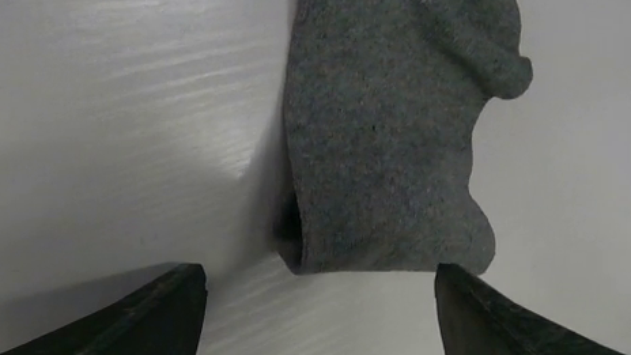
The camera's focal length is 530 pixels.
Prompt: In this picture, the grey sock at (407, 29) is left of the gripper or right?
Response: right

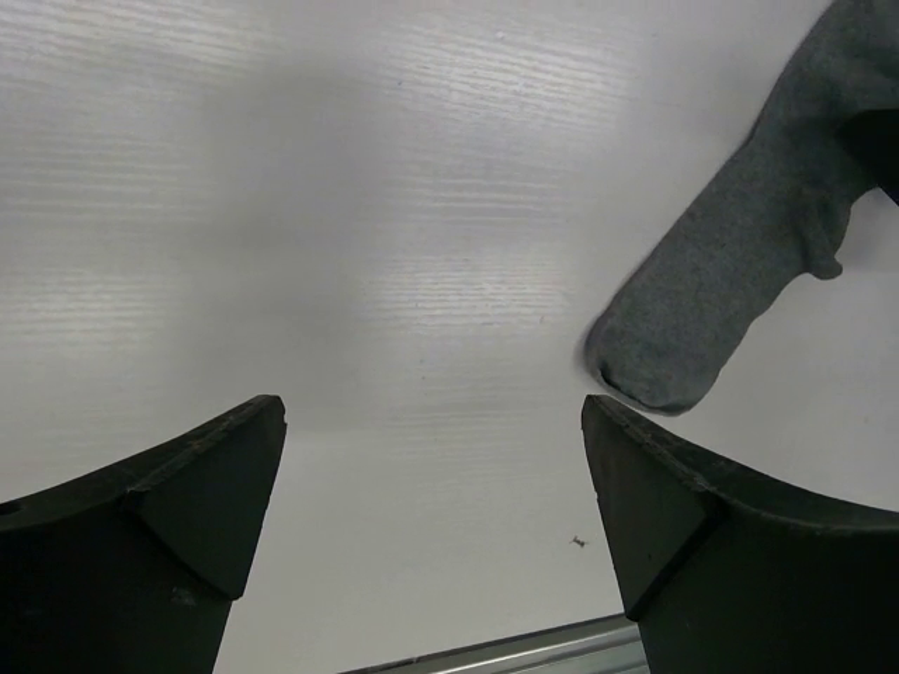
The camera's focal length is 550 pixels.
Prompt: In this picture, the grey sock is left of the gripper or right?
Response: right

